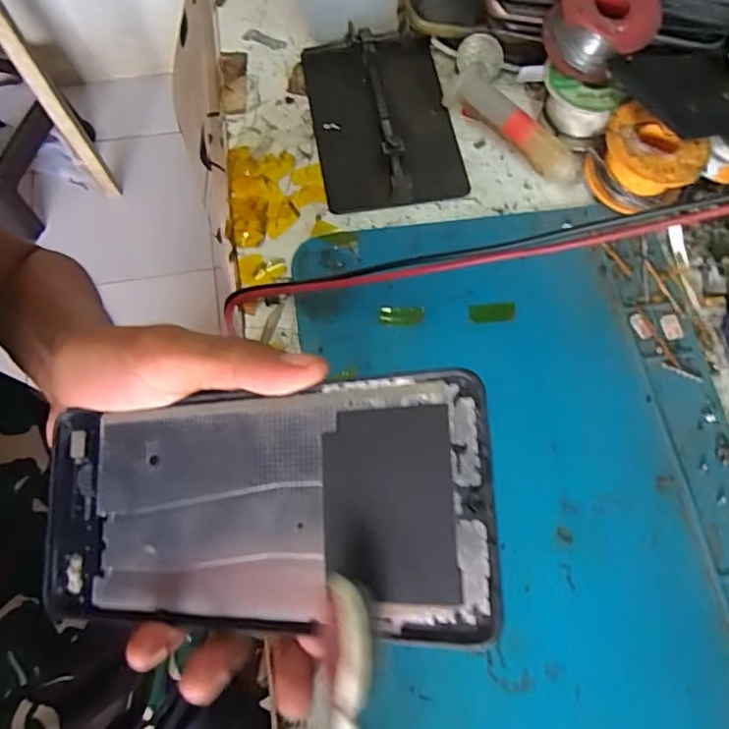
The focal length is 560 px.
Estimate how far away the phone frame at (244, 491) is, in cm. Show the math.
Edge pixels: (48, 511), (495, 511)
Physical size ~ 14.2 cm
Size in the image = 495 - 48 = 447 px
Distance from the camera = focal length * physical size / size in the image = 560 * 14.2 / 447 = 17.8 cm
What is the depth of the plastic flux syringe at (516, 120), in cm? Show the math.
Edge pixels: (452, 80), (577, 172)
Physical size ~ 8.9 cm
Size in the image = sqrt((577 - 452)**2 + (172 - 80)**2) = 155 px
Distance from the camera = focal length * physical size / size in the image = 560 * 8.9 / 155 = 32.2 cm
